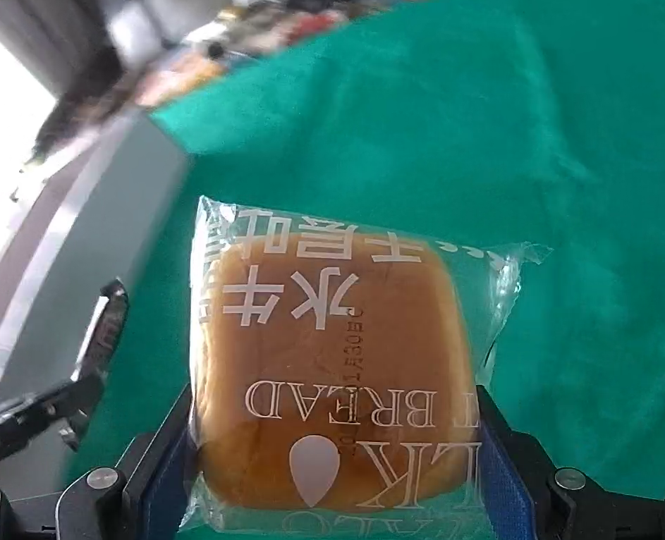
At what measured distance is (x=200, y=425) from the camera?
0.314 feet

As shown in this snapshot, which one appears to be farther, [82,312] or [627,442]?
[82,312]

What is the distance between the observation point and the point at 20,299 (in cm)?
32.5

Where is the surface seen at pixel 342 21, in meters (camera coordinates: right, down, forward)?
(0.019, -0.485, 0.744)

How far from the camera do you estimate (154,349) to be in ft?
1.101

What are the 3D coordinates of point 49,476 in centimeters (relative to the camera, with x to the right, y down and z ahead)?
(-27.6, 20.0, 31.8)

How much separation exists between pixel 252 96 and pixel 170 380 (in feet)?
1.215

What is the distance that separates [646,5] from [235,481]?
1.536ft

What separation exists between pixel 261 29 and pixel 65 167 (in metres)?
0.605

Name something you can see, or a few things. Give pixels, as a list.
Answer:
- clear printed bag [331,369]

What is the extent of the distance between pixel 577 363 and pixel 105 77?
1899 mm

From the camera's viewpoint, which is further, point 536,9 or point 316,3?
point 316,3

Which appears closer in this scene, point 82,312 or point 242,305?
point 242,305

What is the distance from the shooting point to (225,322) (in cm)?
10.3

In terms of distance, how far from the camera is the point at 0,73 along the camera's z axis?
1355 millimetres

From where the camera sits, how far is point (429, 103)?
330 millimetres

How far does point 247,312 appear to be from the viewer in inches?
4.07

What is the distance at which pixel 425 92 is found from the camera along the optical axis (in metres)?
0.341
